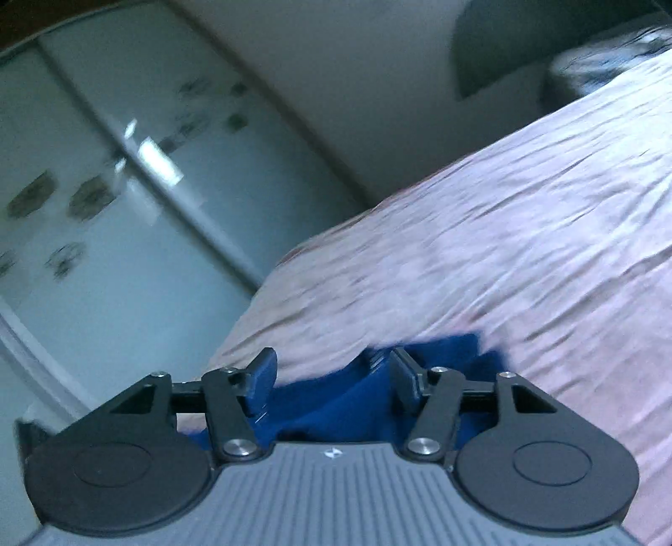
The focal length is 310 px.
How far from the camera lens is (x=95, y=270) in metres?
0.767

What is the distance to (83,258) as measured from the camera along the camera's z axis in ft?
2.440

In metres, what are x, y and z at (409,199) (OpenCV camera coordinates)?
(0.139, -0.154, 0.559)

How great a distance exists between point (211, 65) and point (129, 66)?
423 mm

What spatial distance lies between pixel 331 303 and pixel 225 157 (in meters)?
0.984

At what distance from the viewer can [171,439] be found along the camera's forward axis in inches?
2.10

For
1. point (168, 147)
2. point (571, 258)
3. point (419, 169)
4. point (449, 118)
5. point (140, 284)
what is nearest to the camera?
point (571, 258)

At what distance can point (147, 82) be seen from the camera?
0.951m

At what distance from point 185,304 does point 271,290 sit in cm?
41.2

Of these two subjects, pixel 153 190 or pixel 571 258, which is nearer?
pixel 571 258

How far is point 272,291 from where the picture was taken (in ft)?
2.365

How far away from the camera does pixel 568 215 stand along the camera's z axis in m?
0.229

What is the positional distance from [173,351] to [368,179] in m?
1.229

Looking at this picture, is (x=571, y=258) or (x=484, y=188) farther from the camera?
(x=484, y=188)

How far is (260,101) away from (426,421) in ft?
5.356

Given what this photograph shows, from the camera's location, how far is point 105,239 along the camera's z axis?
0.806 metres

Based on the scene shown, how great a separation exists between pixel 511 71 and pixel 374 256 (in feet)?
3.502

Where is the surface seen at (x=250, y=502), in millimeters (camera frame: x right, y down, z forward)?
(-14, 37, 41)

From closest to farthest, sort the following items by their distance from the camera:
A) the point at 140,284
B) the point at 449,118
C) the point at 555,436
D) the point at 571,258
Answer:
the point at 555,436
the point at 571,258
the point at 140,284
the point at 449,118

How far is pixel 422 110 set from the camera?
118.7cm

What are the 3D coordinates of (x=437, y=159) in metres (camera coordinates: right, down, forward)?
(0.476, -0.568, 1.324)

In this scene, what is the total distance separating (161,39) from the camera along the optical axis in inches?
39.60

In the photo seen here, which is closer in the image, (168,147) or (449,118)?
(168,147)
